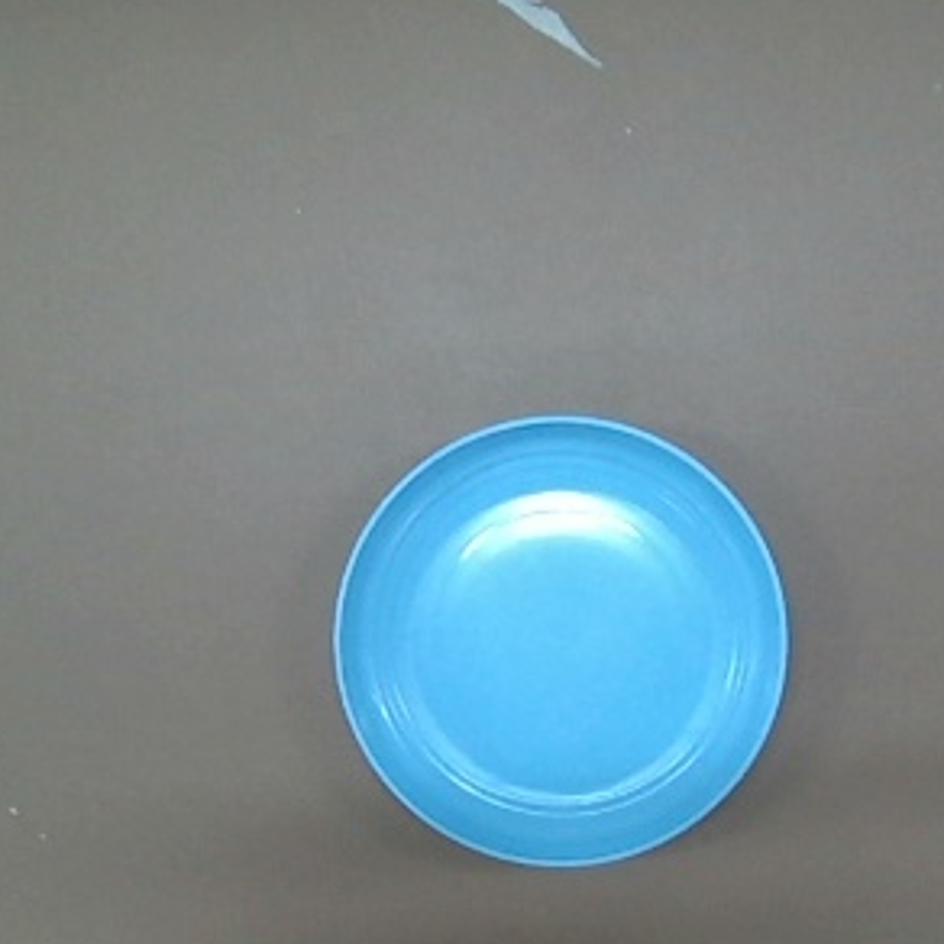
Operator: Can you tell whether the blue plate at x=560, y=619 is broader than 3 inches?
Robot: Yes.
